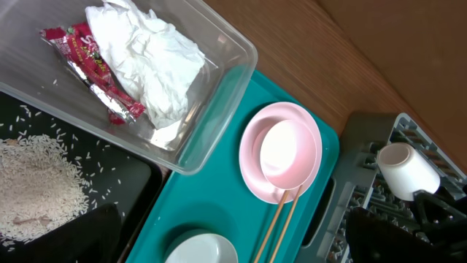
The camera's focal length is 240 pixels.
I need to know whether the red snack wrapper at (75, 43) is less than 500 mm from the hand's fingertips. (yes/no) Yes
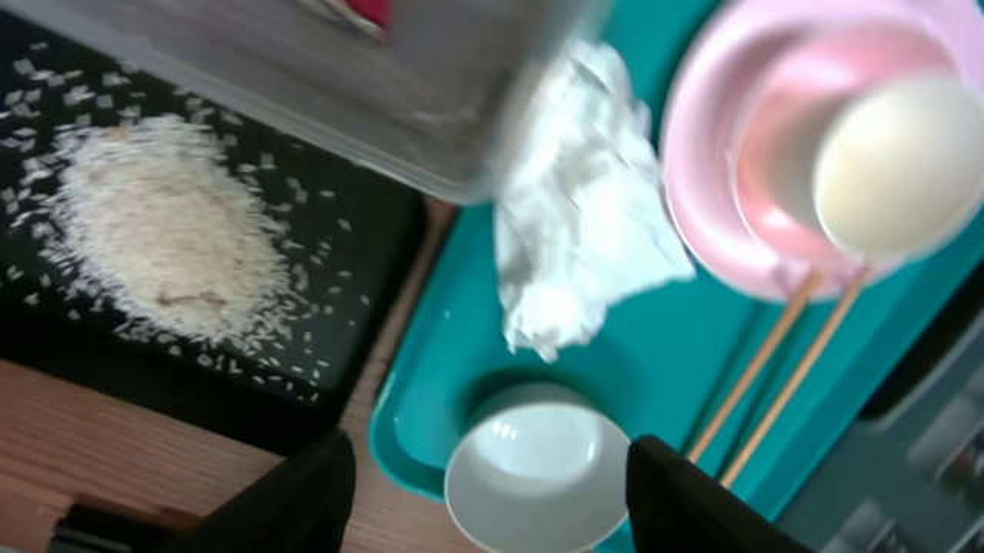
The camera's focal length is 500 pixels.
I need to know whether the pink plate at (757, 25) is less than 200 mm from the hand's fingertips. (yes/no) No
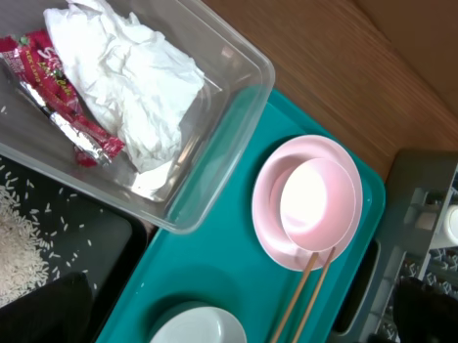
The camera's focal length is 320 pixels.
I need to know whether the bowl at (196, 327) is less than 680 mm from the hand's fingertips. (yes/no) Yes
